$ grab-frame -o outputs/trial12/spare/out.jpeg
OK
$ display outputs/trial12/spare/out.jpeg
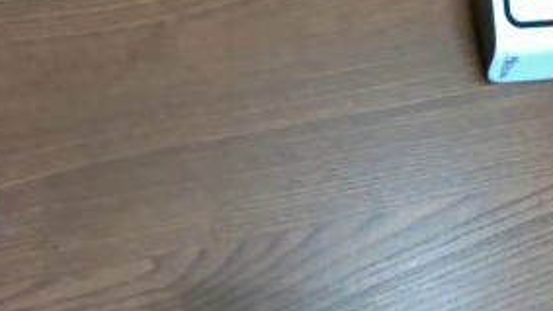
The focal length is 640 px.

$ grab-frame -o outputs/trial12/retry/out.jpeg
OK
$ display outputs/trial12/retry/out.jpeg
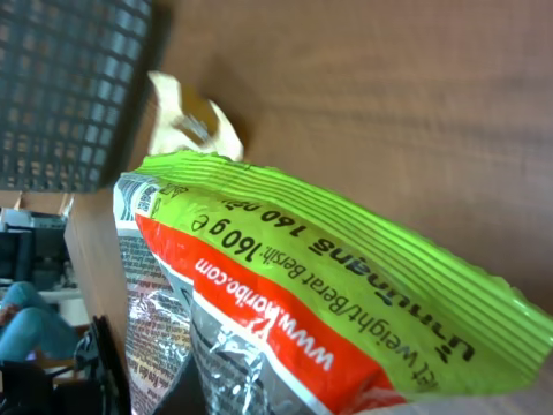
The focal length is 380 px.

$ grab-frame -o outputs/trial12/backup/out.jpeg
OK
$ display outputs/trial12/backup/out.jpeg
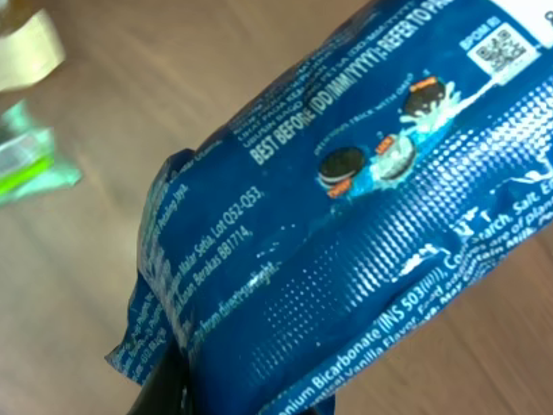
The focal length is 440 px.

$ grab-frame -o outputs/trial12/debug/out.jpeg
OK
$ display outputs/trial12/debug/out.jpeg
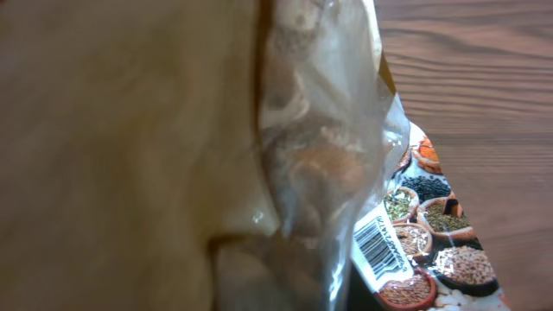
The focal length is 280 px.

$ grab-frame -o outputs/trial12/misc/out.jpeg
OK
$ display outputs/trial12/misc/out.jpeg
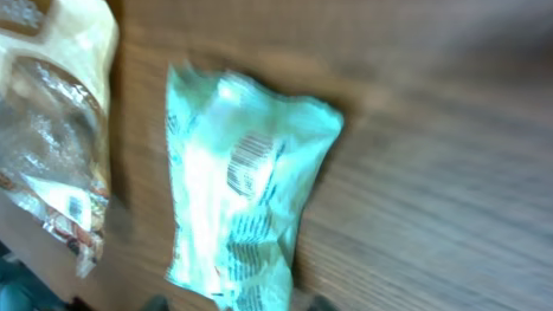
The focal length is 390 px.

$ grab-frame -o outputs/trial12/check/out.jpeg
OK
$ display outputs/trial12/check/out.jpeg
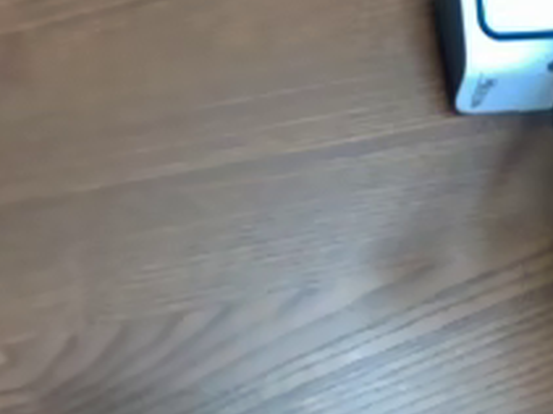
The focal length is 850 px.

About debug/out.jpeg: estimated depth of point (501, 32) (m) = 0.183
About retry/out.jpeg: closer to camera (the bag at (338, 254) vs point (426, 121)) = bag at (338, 254)
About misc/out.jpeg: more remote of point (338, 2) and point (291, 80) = point (291, 80)
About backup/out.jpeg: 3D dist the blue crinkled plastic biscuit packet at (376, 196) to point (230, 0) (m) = 0.438
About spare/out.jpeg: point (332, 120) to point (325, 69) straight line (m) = 0.051
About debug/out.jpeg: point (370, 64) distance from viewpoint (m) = 0.184
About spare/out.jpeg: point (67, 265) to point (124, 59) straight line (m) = 0.180
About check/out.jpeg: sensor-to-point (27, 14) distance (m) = 0.593
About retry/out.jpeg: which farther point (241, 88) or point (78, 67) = point (78, 67)
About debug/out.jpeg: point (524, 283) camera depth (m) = 0.350
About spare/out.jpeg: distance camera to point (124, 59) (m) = 0.594
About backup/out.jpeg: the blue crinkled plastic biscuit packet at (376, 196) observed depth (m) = 0.068
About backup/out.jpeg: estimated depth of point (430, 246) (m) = 0.068
